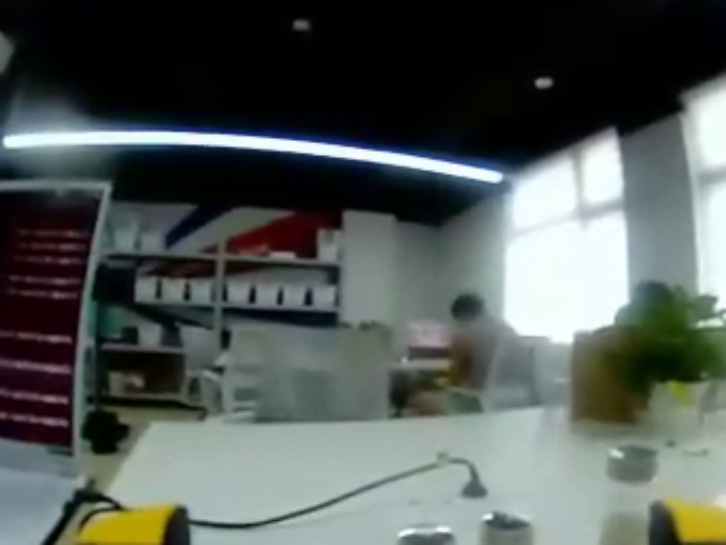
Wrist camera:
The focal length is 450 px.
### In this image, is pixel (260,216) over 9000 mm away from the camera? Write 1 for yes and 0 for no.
0

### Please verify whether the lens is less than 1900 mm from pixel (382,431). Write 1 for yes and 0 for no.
1

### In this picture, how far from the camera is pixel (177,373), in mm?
4647

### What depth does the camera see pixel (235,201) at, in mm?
5221

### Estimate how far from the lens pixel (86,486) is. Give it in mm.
259

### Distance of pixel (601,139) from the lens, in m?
3.127

